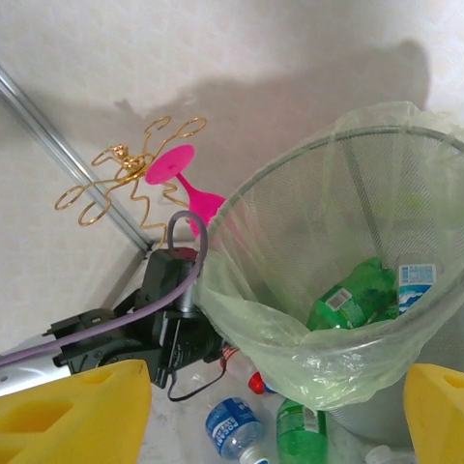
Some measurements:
On the horizontal axis of the image, the gripper is positioned relative to the green bottle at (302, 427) on the left.
From the jaws, the blue label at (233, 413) is off to the left as seen in the photo.
